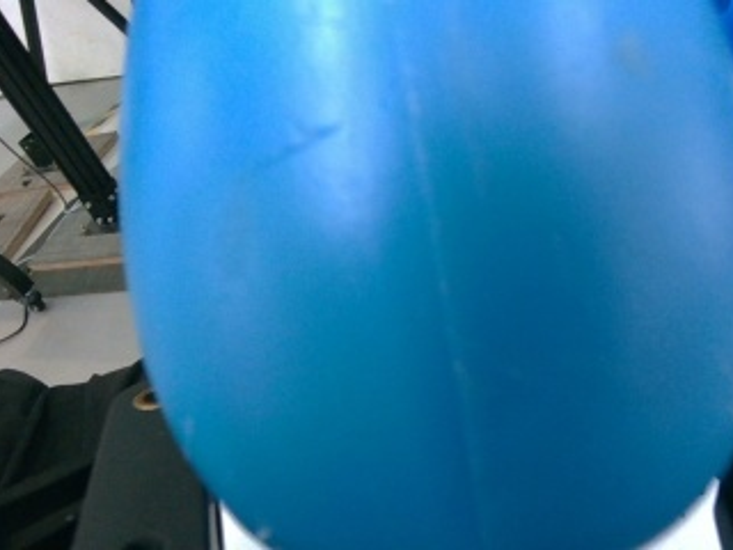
**Tell me the distance from the viewpoint to the spot located at (443, 276). Tell me briefly.**
Maybe 4 cm.

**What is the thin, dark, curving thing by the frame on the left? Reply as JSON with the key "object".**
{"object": "cable"}

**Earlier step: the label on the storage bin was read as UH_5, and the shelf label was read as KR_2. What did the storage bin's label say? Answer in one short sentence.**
The storage bin's label said UH_5.

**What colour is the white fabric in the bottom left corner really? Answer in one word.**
Black

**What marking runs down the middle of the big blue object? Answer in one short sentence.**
A faint, pale line runs down it.

**From the camera, how far is the spot at pixel (445, 140)? Tell me briefly.**
That's 4 cm.

**Measure the straight-line distance from the spot at pixel (19, 88) to the spot located at (443, 276). Tell me briefly.**
Straight line: 164 cm.

